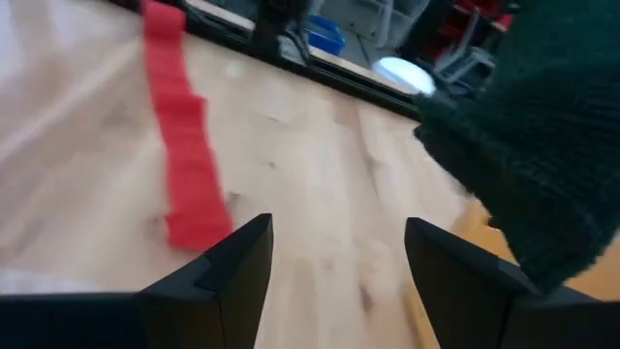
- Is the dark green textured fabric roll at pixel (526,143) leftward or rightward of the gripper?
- With respect to the fingers, the dark green textured fabric roll at pixel (526,143) is located on the right.
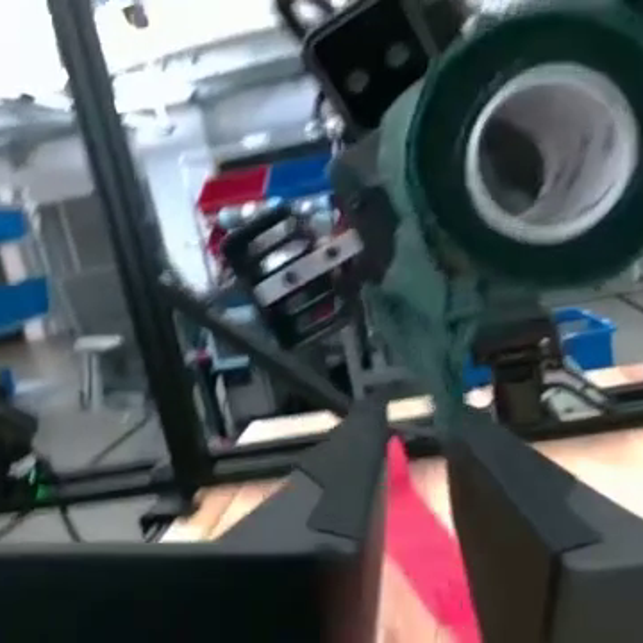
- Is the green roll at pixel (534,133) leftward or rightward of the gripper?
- With respect to the fingers, the green roll at pixel (534,133) is located on the right.
